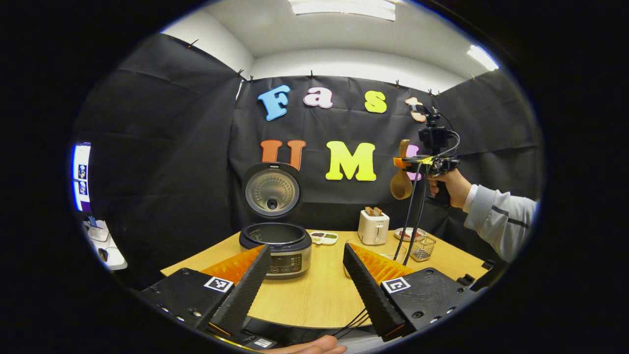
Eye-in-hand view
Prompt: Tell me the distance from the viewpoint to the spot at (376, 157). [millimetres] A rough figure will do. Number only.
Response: 1040

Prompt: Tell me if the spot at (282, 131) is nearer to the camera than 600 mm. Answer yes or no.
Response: no

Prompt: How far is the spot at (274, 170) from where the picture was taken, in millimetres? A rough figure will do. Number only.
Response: 523

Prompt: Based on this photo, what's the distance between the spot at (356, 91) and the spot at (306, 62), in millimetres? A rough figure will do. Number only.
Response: 685

